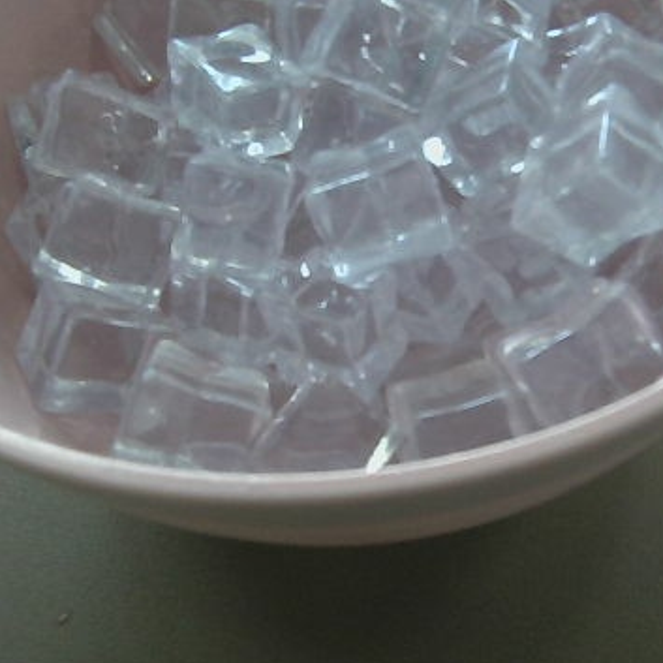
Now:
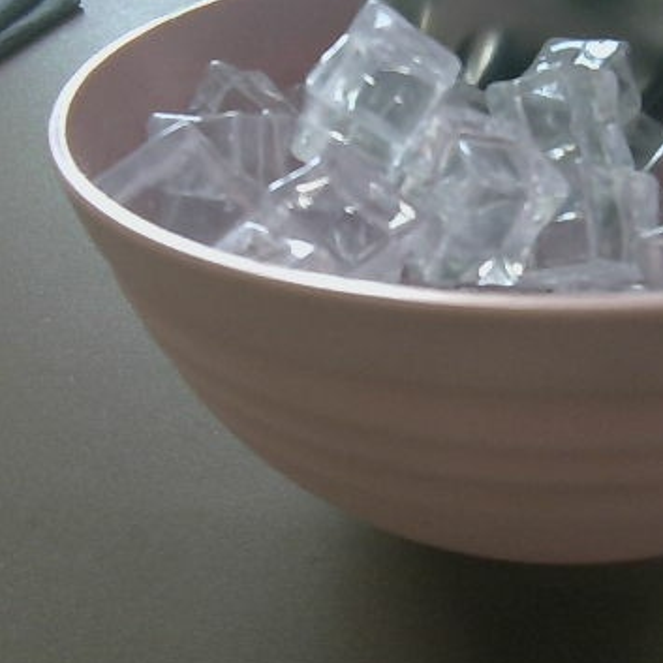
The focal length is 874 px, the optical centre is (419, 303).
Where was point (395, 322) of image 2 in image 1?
moved
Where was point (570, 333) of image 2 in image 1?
moved
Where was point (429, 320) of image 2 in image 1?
moved
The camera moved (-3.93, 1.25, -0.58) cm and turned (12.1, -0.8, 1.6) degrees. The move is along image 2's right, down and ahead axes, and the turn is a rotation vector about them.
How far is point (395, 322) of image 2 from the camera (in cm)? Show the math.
Match in image 1: it moved, so can't triangulate
Depth: about 10.5 cm
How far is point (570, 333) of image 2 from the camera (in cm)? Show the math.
Match in image 1: it moved, so can't triangulate
Depth: about 10.2 cm
